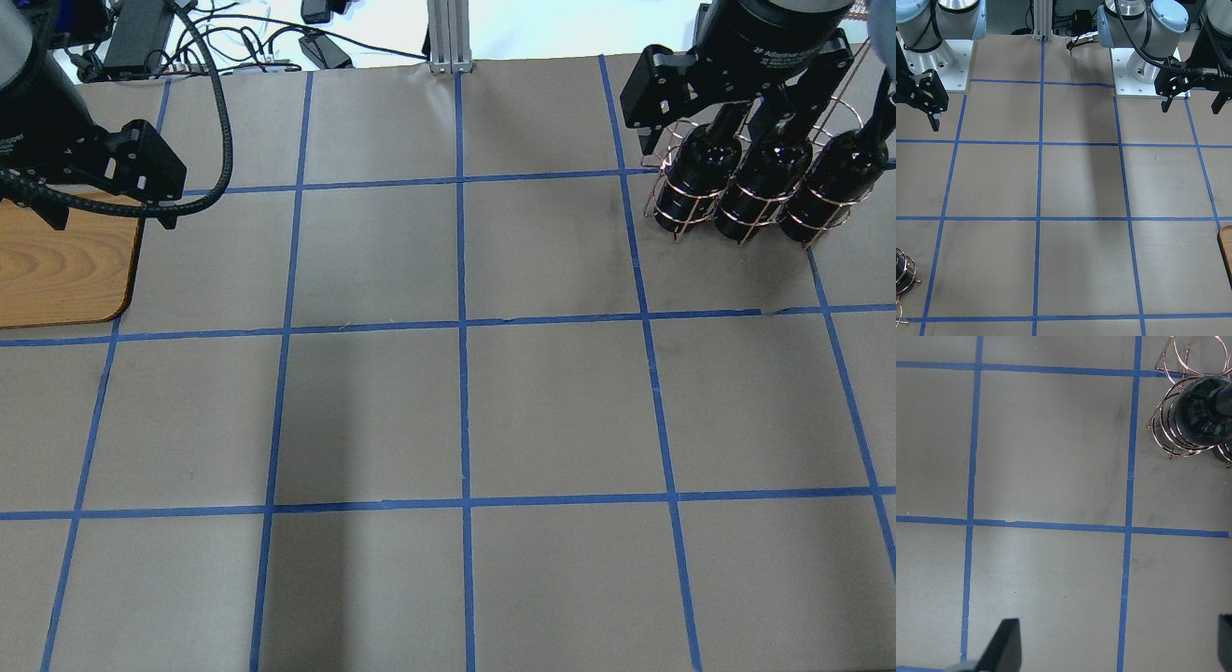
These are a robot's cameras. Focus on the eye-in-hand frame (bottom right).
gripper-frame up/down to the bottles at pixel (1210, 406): 13.6 cm up
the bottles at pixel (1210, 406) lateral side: right
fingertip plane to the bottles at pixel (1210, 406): 15.5 cm
